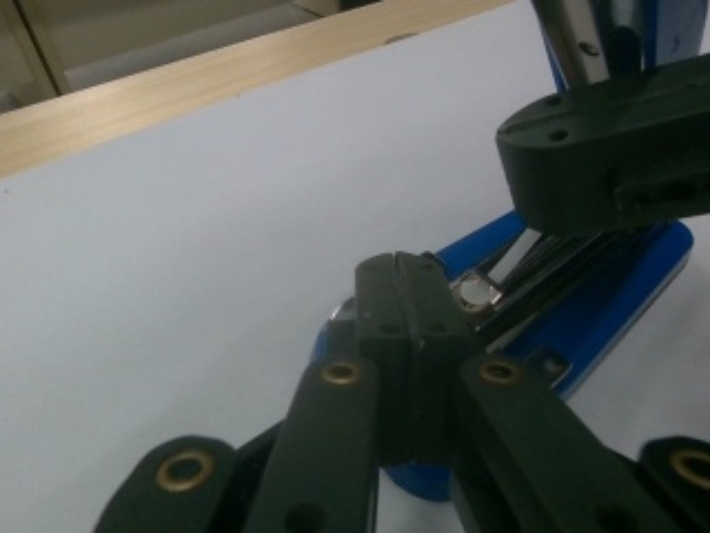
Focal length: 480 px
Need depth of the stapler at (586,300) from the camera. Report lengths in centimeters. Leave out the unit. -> 14.0
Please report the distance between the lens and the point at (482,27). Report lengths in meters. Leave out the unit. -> 0.305
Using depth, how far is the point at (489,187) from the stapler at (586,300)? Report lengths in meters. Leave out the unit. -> 0.072
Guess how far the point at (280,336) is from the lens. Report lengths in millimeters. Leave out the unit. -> 145
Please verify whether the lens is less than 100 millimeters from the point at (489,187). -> No.
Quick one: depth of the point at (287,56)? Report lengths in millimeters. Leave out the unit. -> 321
